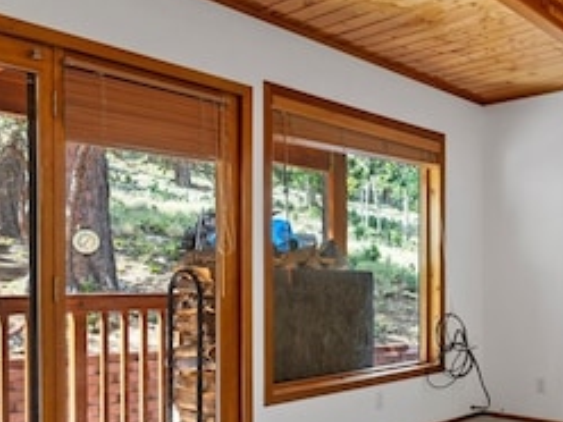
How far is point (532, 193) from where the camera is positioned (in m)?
4.93

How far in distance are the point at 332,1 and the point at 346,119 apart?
2.87ft

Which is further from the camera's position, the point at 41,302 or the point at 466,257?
the point at 466,257

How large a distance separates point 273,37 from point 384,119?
3.26ft

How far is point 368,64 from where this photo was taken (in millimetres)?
4489

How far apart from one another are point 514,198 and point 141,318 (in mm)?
2792

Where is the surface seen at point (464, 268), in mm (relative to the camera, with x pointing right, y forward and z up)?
(1404, 5075, -441)

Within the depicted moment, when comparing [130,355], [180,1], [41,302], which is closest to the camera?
[41,302]

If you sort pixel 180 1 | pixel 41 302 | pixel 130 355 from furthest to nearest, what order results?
pixel 130 355 → pixel 180 1 → pixel 41 302

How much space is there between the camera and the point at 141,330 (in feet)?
14.2

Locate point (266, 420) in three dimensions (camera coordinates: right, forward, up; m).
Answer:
(-0.07, 3.67, -1.13)

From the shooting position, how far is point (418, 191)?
5072 mm

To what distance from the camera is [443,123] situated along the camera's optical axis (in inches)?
197

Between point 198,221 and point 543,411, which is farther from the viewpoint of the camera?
point 543,411

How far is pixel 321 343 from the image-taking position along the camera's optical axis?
4.19 metres

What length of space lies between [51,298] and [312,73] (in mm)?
1956

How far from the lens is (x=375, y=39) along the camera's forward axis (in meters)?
4.16

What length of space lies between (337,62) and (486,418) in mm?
2808

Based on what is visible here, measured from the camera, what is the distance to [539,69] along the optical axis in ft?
14.5

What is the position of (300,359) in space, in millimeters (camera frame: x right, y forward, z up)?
(127, 4049, -886)

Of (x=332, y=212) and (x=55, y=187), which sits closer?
(x=55, y=187)

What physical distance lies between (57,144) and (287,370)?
1.73 m

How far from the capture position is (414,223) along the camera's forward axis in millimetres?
5092
